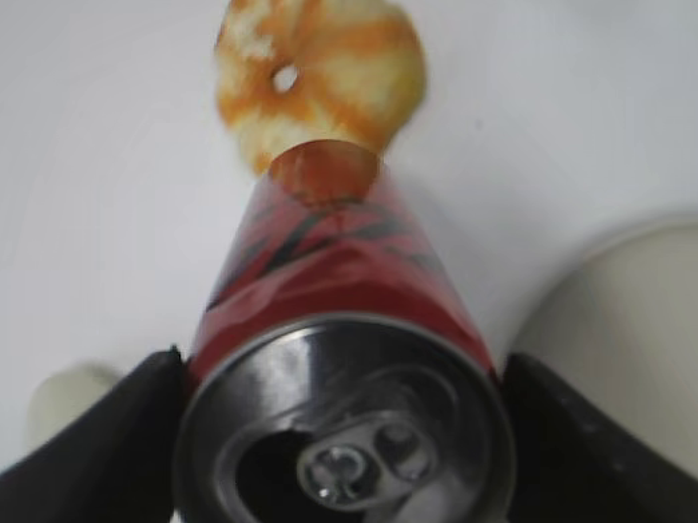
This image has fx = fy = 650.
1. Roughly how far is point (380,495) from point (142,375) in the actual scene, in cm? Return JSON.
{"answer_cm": 4.2}
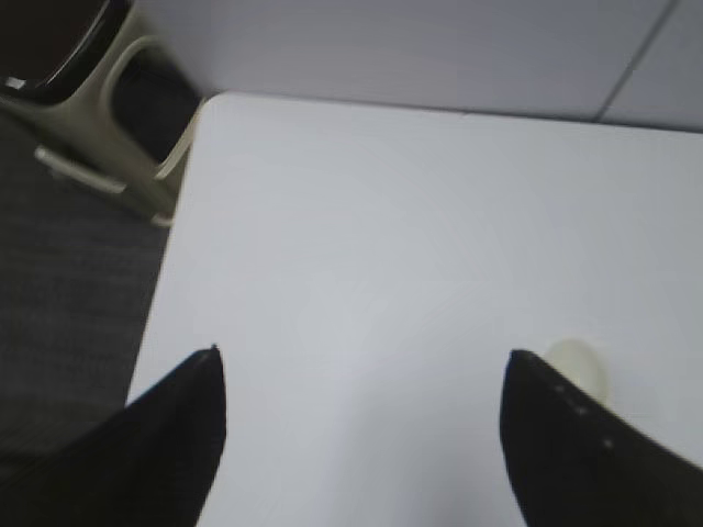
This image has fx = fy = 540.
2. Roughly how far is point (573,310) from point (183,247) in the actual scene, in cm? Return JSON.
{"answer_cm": 36.0}
